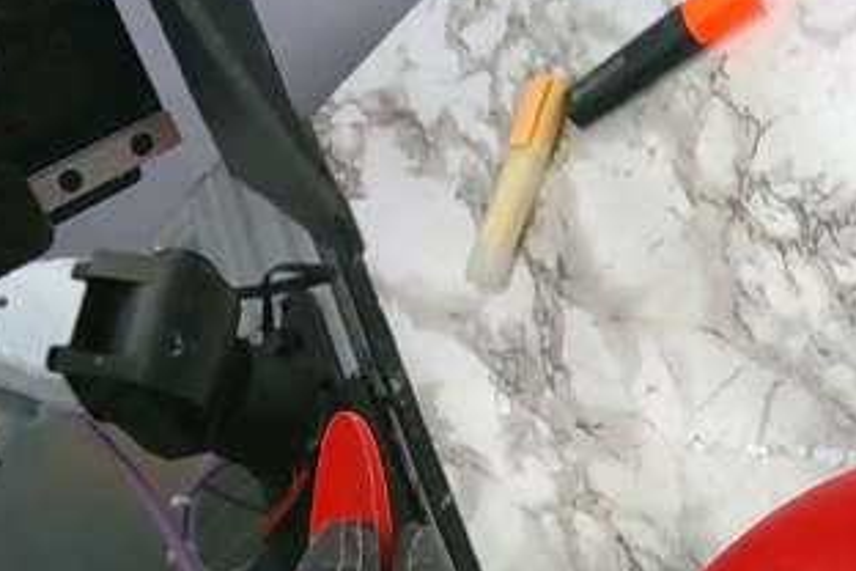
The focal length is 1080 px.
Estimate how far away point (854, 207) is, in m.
0.423
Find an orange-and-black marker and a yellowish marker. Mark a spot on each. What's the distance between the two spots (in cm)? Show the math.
Orange-and-black marker: at (731, 1), depth ≈ 49.1 cm
Yellowish marker: at (541, 113), depth ≈ 55.1 cm
Offset in the image plane ≈ 8.9 cm
Depth offset = 55.1 − 49.1 = 6.0 cm
Total distance = √(offset in the image plane² + depth offset²) = √(8.9² + 6.0²) = 10.7 cm
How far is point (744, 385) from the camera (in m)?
0.427
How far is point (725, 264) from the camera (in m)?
0.455
